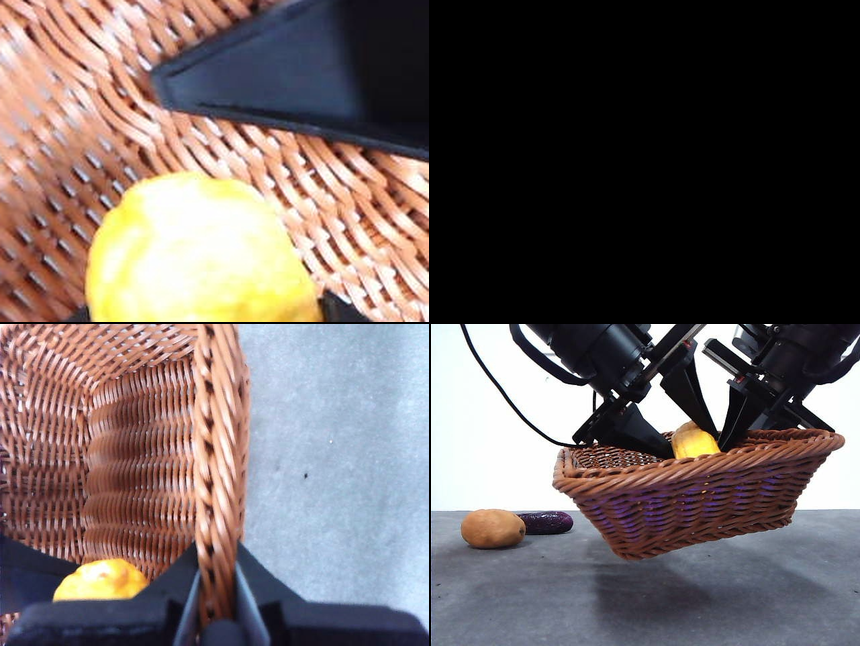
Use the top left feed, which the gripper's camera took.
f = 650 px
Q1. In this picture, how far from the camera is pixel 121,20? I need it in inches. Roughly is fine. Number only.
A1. 8

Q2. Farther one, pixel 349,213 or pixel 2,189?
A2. pixel 349,213

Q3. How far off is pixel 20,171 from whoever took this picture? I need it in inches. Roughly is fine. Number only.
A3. 7

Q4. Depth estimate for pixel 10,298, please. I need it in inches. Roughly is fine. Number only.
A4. 7

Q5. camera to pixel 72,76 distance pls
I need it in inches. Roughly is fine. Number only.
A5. 8

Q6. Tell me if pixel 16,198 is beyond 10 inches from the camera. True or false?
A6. false

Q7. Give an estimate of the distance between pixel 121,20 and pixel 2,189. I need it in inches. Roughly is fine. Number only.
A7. 2

